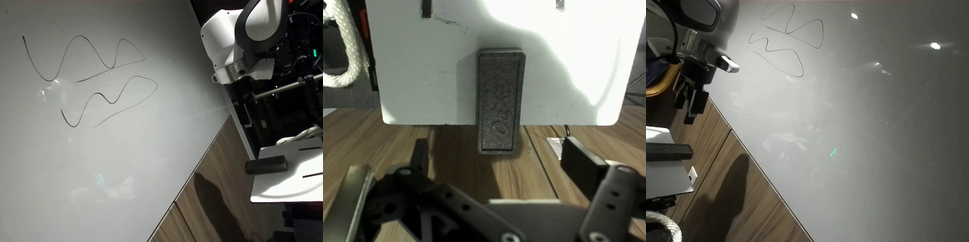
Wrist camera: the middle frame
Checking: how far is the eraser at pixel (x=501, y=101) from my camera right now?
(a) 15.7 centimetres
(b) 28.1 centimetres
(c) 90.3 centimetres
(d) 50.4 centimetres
(b)

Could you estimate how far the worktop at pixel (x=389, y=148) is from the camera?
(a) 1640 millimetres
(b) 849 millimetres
(b)

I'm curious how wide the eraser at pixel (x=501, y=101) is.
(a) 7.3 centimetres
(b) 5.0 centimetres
(b)

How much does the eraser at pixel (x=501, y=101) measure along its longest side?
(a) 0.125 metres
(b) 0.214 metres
(a)

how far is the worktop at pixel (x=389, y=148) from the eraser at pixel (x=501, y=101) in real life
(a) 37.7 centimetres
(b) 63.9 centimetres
(b)

